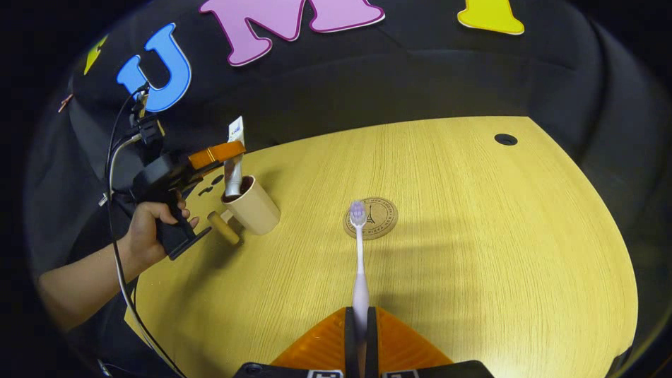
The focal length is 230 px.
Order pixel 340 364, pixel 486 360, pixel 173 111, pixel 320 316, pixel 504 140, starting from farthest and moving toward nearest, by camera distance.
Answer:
1. pixel 173 111
2. pixel 504 140
3. pixel 320 316
4. pixel 486 360
5. pixel 340 364

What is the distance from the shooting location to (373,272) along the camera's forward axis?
294 millimetres

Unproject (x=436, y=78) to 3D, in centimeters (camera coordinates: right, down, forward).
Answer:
(22.5, -30.3, 43.7)

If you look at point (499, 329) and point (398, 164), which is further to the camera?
point (398, 164)

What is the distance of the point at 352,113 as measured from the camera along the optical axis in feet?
1.885

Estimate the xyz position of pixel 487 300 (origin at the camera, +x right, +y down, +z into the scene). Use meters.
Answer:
(0.185, 0.150, 0.200)

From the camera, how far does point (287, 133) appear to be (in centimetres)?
65.6

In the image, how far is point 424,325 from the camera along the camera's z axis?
208mm

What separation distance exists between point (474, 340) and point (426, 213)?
232 millimetres

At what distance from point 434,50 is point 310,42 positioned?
0.873ft

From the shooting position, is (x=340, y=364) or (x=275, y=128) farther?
(x=275, y=128)

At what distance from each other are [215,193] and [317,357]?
2.229 feet

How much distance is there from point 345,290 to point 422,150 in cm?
37.2

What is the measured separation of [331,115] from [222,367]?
67.6 cm

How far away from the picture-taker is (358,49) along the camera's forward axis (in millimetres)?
408

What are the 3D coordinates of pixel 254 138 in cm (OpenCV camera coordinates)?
(-25.8, -18.8, 67.9)

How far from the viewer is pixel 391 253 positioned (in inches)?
12.16

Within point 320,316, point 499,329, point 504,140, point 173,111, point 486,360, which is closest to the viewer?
point 486,360

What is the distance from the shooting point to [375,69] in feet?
1.476

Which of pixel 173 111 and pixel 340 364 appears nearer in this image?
pixel 340 364

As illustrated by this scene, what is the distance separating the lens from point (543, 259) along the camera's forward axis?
0.200 m

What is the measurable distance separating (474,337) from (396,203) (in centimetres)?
27.4

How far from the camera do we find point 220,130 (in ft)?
2.124
